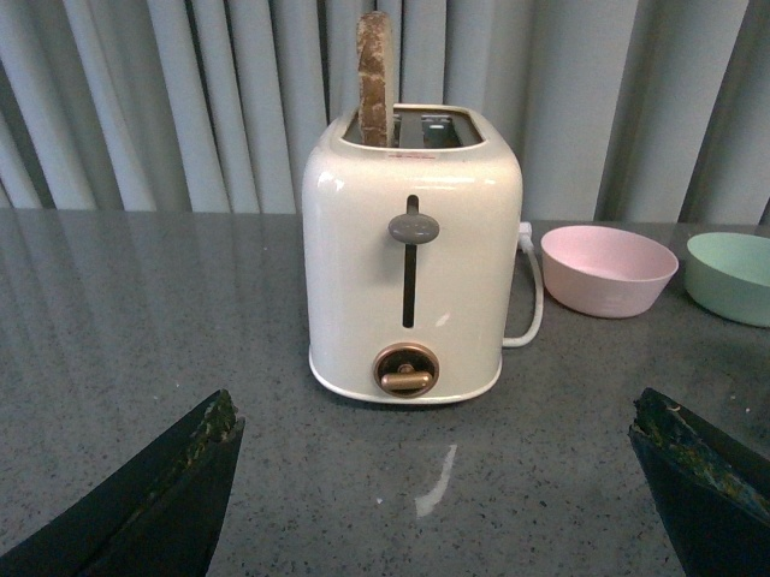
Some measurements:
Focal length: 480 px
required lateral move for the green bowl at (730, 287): Right.
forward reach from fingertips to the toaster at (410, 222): 13.5cm.
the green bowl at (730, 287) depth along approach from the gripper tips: 27.7cm.
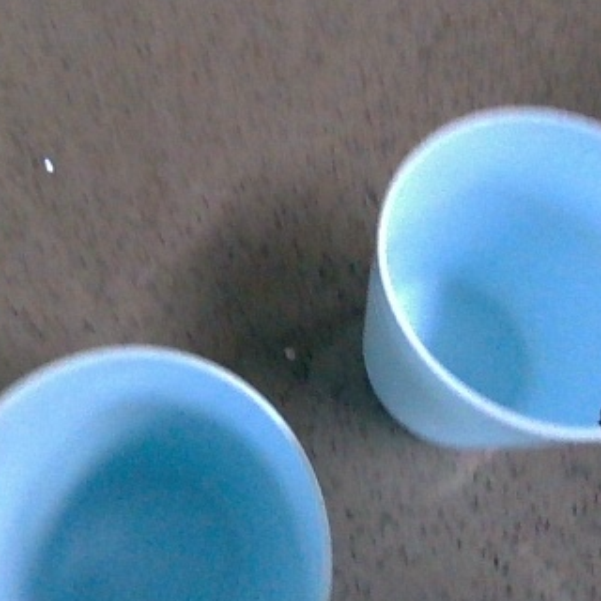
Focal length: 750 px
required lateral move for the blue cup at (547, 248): Right.
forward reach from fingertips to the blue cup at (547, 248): 10.3cm.
